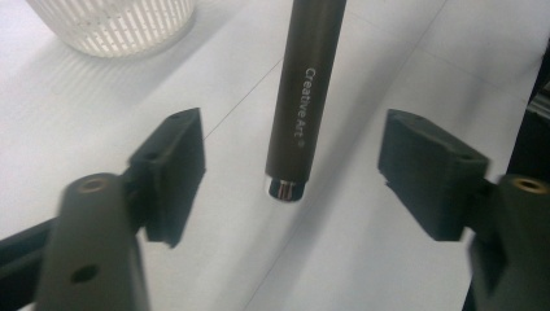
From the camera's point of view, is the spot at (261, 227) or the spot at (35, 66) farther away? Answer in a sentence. The more distant is the spot at (35, 66).
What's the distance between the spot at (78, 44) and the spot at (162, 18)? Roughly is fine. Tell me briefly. Somewhere around 0.07 metres.
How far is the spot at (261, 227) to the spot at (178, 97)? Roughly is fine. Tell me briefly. Somewhere around 0.12 metres.
